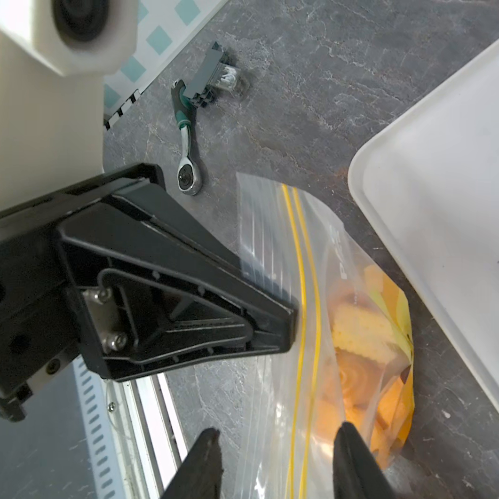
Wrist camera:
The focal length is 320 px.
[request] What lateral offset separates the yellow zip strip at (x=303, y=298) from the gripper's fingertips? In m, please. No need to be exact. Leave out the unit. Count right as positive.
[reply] 0.01
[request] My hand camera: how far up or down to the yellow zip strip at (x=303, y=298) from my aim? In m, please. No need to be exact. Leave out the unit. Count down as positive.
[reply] -0.03
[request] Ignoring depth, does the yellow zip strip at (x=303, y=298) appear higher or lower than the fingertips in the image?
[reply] higher
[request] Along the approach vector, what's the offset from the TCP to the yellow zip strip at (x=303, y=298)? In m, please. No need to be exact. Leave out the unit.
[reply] 0.03
